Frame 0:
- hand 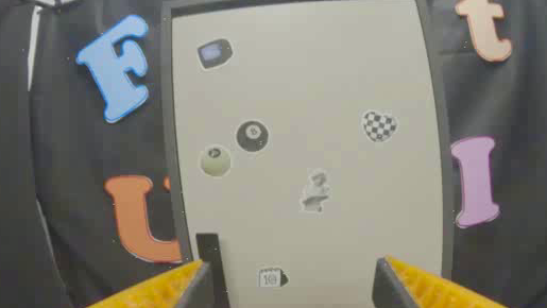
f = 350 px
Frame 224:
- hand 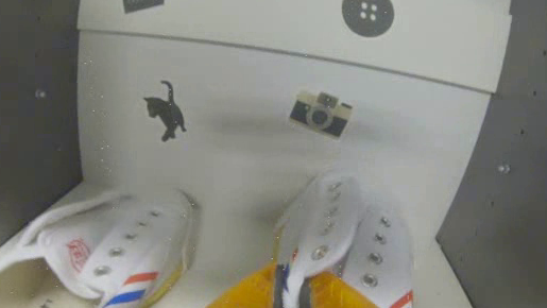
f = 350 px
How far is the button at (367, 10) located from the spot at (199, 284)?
0.247 meters

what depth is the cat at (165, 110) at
0.265 meters

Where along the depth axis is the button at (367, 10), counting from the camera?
0.224 meters

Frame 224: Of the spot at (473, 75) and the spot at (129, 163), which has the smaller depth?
the spot at (473, 75)

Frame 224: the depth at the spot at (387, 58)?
0.235 meters

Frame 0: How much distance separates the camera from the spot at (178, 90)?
0.472 meters

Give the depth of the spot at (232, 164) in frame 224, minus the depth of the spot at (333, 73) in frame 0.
-0.171 meters

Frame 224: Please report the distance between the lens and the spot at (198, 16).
0.234 meters

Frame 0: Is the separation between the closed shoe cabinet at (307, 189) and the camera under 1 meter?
yes

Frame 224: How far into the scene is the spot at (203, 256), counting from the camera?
0.250 meters

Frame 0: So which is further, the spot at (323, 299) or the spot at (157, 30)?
the spot at (157, 30)

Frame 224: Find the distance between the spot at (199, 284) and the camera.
0.214 meters

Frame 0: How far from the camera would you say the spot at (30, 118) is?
1.026 meters

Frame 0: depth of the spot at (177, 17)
0.470 meters

